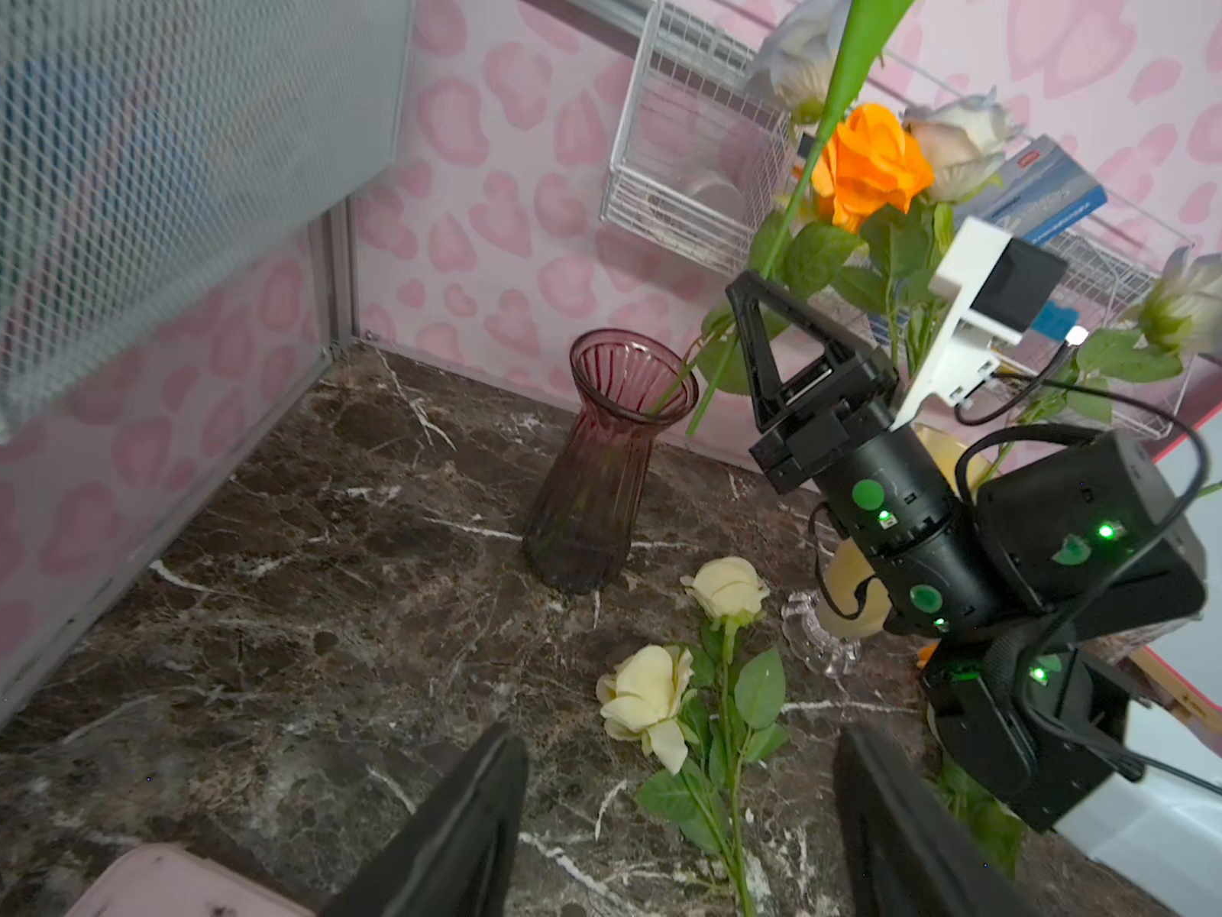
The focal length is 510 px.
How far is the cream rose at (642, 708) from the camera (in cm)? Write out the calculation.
Physical span ≈ 6.0 cm
Endpoints: (602, 706), (678, 711)
Apparent span = √((678 − 602)² + (711 − 706)²) = 76 px
Distance from the camera = focal length × physical span / apparent span = 510 × 6.0 / 76 = 40.3 cm
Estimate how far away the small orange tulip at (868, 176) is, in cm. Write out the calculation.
Physical span ≈ 5.4 cm
Endpoints: (831, 137), (902, 211)
Apparent span = √((902 − 831)² + (211 − 137)²) = 103 px
Distance from the camera = focal length × physical span / apparent span = 510 × 5.4 / 103 = 26.7 cm
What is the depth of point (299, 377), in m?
0.53
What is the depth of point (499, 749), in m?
0.08
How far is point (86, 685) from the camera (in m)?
0.32
